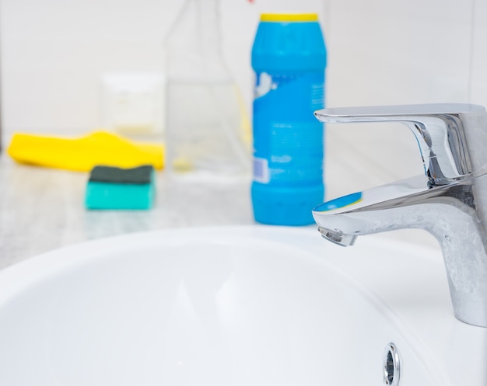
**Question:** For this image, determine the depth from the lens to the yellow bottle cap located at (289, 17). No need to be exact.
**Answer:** 1.23 metres

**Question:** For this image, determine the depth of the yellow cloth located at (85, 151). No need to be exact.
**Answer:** 1.59 metres

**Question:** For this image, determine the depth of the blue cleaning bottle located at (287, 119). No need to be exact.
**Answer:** 1.24 metres

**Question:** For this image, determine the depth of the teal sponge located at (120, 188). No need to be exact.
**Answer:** 1.38 metres

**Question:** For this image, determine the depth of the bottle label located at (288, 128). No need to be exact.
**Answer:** 1.24 metres

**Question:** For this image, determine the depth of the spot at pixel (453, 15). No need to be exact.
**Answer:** 1.18 metres

